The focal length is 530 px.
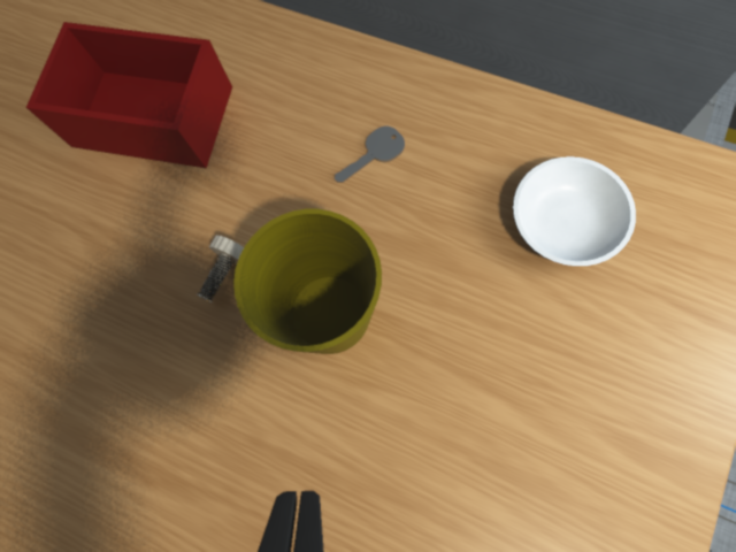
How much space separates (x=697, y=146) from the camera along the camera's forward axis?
1.275 feet

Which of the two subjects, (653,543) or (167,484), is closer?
(653,543)

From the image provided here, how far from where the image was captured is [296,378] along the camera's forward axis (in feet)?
1.180

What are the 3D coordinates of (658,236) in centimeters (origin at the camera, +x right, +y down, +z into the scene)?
(20.2, -2.8, 37.1)

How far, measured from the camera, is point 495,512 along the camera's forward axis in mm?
327

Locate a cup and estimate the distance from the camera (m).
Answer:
[308,282], 0.372 m

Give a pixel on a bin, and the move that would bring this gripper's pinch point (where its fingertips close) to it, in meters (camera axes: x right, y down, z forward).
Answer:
[133, 90], offset (-0.176, -0.200, 0.318)

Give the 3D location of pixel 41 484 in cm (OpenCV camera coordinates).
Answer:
(-21.5, 13.7, 35.1)

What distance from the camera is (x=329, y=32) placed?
0.442 meters

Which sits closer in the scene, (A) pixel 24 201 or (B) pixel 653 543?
(B) pixel 653 543

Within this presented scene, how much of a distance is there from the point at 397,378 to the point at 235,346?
0.114 meters

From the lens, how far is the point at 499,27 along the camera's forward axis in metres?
0.743

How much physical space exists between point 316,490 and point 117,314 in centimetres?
18.8

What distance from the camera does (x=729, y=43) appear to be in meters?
0.620

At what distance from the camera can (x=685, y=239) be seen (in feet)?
1.209

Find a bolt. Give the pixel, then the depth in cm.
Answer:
[221,267], 36.6 cm

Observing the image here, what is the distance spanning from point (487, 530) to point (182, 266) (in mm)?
272

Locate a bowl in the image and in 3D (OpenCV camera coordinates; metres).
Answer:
(574,211), at (0.146, -0.046, 0.376)

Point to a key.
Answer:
(376, 151)

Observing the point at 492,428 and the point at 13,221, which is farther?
the point at 13,221

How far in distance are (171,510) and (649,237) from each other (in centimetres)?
36.7

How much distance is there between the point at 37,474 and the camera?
35.3 cm
